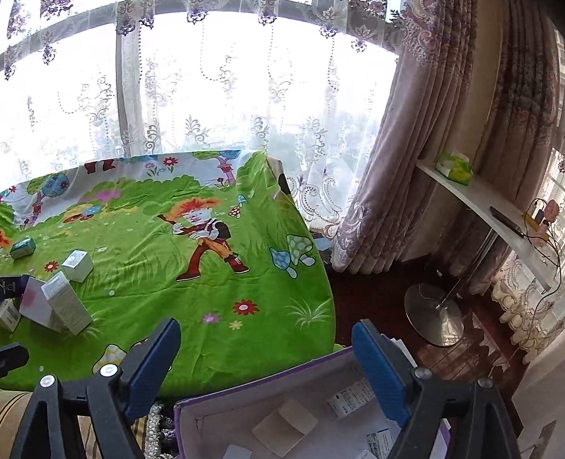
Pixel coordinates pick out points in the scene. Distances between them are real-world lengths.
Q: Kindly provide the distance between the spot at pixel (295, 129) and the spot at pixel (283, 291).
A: approximately 630 mm
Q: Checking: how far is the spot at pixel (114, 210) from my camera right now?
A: approximately 492 mm
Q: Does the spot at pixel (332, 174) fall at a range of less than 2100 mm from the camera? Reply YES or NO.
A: YES
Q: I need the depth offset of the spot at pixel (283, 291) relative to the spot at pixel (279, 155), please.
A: approximately -501 mm
